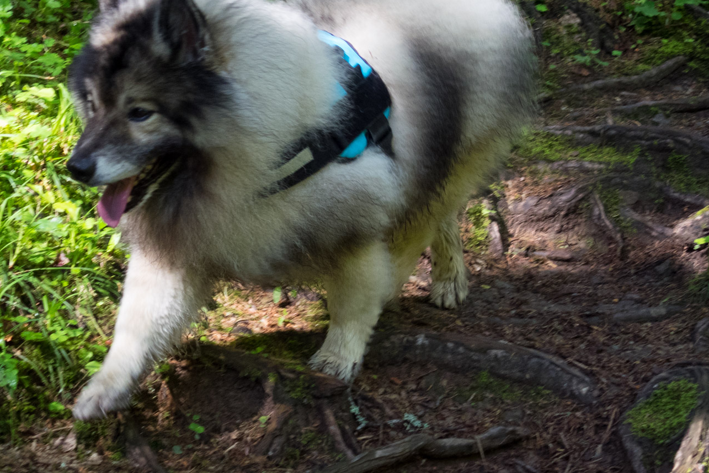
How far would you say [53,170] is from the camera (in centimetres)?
367

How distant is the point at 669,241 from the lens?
444 centimetres

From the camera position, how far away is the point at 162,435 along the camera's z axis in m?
3.13

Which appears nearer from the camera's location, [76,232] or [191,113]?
[191,113]

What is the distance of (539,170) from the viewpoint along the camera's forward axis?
5.07 m

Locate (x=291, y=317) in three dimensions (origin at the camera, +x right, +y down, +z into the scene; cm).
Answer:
(-31, 40, 400)

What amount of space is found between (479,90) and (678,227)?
1519mm

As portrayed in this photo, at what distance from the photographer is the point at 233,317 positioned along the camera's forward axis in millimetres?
3873

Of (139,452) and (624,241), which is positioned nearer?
(139,452)

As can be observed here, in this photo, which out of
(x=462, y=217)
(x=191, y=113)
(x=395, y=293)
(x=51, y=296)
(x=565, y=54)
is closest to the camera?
(x=191, y=113)

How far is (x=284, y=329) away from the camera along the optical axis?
388 centimetres

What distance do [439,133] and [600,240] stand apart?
1603 millimetres

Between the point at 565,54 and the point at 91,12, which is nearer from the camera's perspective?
the point at 91,12

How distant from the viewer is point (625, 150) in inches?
200

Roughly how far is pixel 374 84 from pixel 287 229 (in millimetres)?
664

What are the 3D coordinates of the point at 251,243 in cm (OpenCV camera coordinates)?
(-38, 3, 299)

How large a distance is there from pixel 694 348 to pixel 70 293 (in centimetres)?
271

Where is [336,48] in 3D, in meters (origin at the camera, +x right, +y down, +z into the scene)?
(-0.07, -0.71, 3.09)

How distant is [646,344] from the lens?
12.3ft

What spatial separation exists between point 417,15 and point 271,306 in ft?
5.12

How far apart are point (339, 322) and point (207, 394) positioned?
2.15ft

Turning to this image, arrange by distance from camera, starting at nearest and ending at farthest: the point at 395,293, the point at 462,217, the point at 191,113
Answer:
the point at 191,113, the point at 395,293, the point at 462,217

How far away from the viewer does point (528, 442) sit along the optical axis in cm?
324
